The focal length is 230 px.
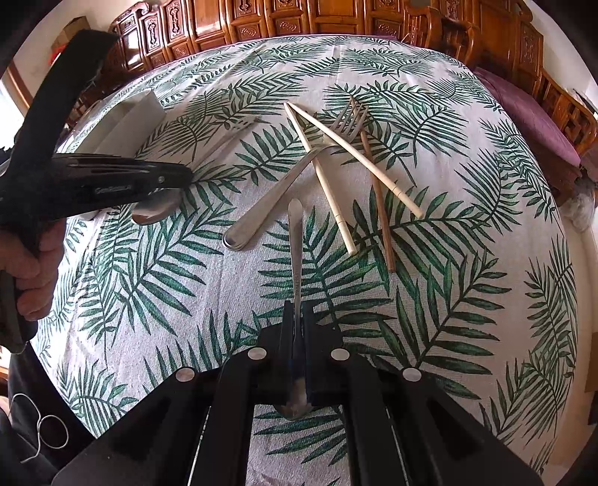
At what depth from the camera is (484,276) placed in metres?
0.122

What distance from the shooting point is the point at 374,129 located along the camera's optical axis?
19.1 cm

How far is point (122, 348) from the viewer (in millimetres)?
129

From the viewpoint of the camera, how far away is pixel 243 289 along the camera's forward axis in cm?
14.1

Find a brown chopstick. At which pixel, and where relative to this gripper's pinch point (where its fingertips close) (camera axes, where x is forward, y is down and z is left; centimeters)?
(381, 213), offset (1.8, -6.3, -5.6)

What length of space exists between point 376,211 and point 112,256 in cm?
23.3

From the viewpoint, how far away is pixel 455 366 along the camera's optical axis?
103 mm

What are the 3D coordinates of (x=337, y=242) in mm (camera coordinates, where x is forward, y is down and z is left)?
(146, -6, -26)

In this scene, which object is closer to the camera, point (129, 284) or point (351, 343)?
point (351, 343)

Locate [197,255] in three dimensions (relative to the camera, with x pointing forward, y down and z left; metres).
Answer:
(0.155, 0.002, 0.072)

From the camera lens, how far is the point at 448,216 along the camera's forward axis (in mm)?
145

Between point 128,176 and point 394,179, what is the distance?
0.588 feet

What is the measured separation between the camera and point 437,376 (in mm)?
103

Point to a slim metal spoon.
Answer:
(295, 243)

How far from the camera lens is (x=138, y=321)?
0.453ft

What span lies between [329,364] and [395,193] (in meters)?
0.123

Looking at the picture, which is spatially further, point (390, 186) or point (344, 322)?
point (390, 186)

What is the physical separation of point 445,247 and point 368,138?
0.388 ft

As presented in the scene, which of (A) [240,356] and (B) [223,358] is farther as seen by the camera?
(B) [223,358]
